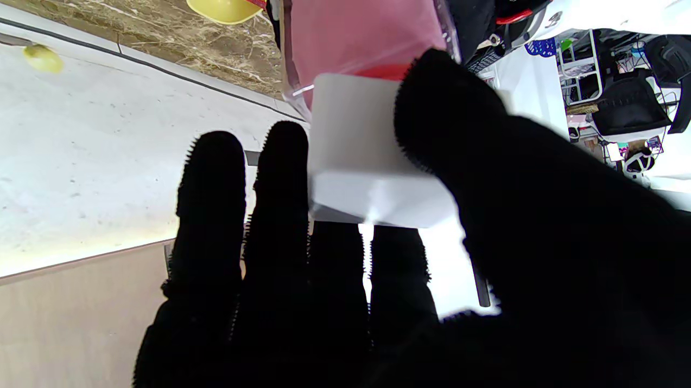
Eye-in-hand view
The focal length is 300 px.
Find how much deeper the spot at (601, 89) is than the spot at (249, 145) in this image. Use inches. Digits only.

113.7

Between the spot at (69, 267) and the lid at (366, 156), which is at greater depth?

spot at (69, 267)

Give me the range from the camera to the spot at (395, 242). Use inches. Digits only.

4.7

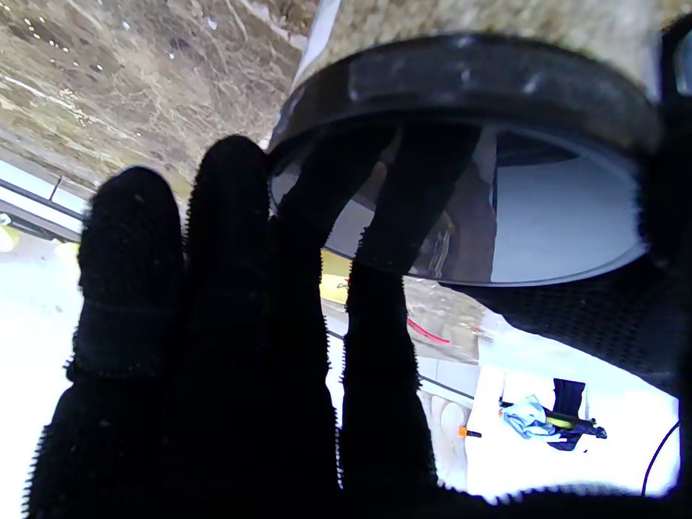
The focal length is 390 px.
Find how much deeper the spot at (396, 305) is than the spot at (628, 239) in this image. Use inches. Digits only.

1.4

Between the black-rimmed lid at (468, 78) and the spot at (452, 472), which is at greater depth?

spot at (452, 472)

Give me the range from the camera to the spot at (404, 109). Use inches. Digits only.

2.8

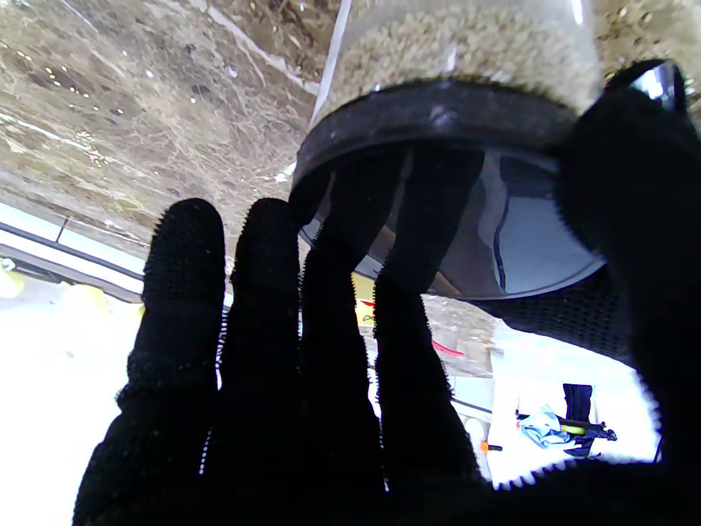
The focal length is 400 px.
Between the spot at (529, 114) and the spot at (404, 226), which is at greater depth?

spot at (404, 226)

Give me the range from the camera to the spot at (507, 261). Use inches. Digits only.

4.4

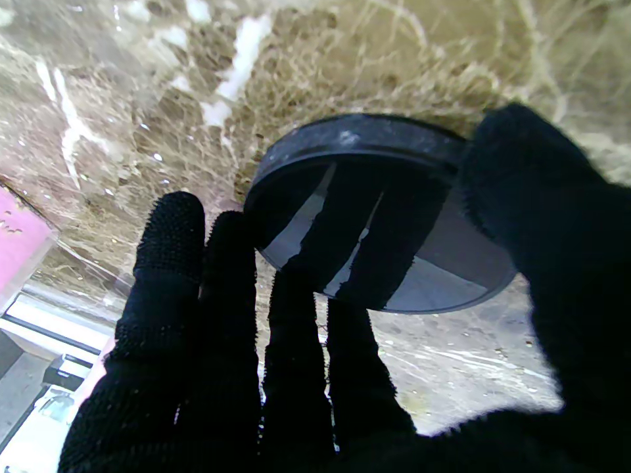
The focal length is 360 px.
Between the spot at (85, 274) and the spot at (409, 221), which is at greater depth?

spot at (85, 274)

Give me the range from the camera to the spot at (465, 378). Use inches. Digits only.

8.8

